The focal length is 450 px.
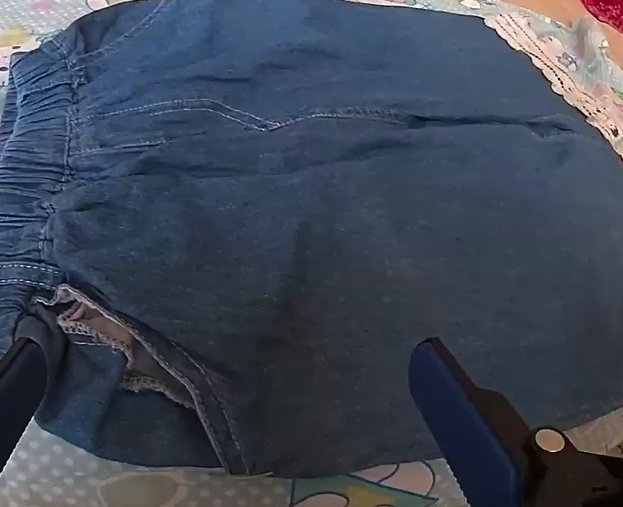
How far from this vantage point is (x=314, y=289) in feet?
0.580

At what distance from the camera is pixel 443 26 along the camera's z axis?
386mm

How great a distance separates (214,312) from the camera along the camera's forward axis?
0.151 meters

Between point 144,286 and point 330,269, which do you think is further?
point 330,269

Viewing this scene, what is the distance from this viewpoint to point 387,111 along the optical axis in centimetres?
25.1

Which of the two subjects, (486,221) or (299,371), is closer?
(299,371)

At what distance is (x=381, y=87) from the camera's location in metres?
0.264

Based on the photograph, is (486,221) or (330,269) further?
(486,221)

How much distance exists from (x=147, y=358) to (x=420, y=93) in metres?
0.230

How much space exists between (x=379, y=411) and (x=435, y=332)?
0.147 feet

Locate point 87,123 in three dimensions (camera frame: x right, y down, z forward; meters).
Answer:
(-0.109, -0.065, 0.194)

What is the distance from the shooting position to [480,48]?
1.236 feet

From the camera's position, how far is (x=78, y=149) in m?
0.181

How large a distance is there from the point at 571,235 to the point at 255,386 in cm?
21.0

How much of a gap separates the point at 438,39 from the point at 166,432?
0.375 metres

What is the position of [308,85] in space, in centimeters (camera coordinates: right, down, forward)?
(0.1, -9.8, 24.9)

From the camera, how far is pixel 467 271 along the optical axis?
20.9cm
